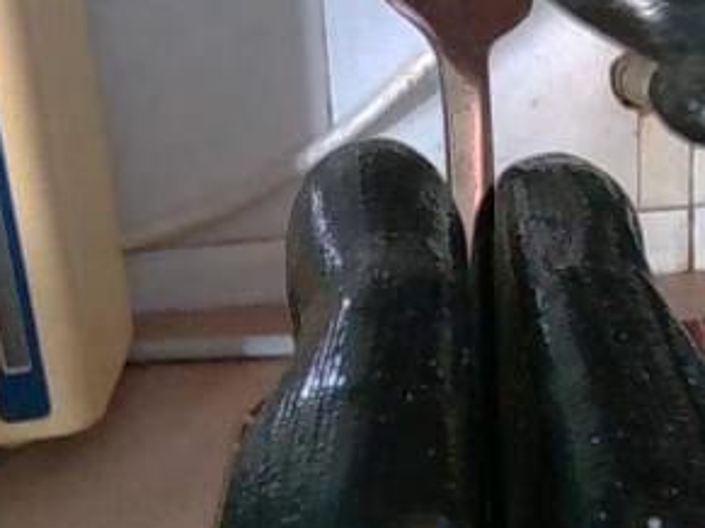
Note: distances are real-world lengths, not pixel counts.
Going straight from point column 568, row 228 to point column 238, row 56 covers 42.4 cm.
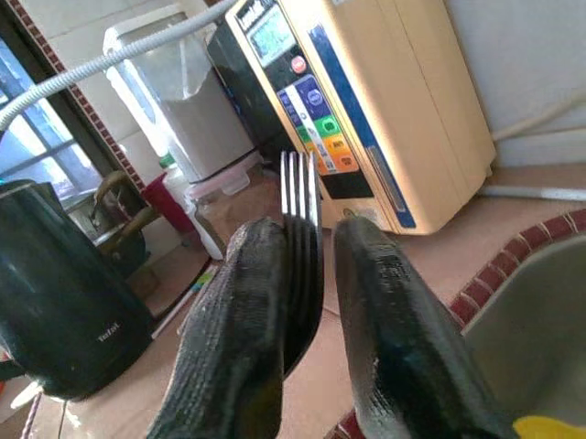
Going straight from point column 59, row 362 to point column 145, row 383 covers 10.4 cm.
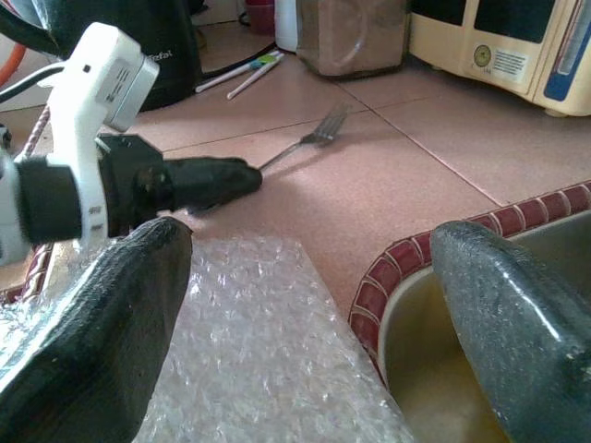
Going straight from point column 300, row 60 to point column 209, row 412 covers 48.3 cm.
